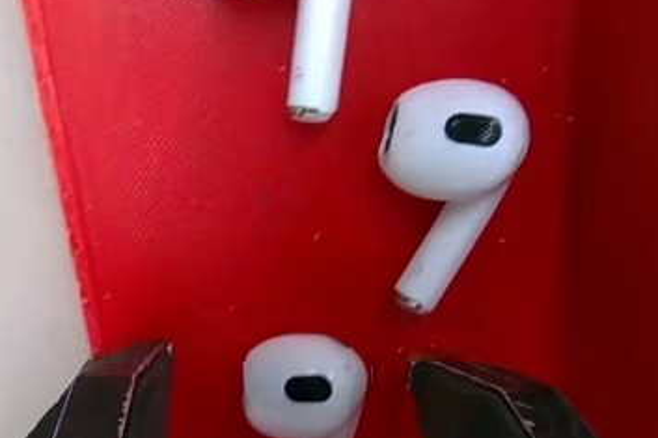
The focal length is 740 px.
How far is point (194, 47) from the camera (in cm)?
9.3
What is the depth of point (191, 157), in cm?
9.8
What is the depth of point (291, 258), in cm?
10.3
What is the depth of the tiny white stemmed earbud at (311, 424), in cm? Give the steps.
True span ≈ 1.6 cm
Edges: (245, 409), (352, 434)
Apparent span = √((352 − 245)² + (434 − 409)²) = 110 px
Distance = focal length × true span / apparent span = 740 × 1.6 / 110 = 10.8 cm
